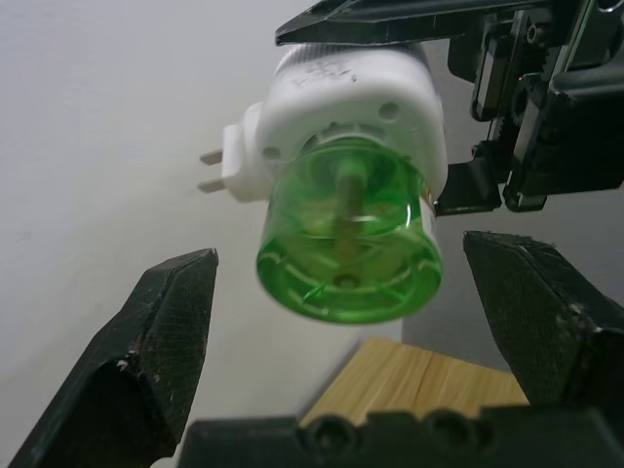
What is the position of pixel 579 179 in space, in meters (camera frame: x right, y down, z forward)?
(0.089, -0.018, 0.125)

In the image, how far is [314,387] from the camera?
0.506 meters

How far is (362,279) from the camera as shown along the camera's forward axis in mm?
96

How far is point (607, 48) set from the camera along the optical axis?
4.38 inches

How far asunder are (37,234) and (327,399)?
0.360m

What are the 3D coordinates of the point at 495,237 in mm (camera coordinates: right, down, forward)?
(45, 1, 94)

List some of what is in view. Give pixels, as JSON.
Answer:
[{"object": "green liquid bottle", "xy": [346, 245]}]

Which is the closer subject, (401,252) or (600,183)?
(401,252)

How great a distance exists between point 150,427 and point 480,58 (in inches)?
5.84

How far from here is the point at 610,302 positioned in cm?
6.6

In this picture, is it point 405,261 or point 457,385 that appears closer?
point 405,261

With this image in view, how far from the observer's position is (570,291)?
6.8 centimetres

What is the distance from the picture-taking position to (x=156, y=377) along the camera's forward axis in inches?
2.58

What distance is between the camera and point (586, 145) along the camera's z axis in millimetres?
115

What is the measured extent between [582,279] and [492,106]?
93 millimetres

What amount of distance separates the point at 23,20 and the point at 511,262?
0.283 m

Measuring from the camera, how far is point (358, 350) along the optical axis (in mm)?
564

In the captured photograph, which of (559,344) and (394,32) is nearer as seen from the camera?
(559,344)
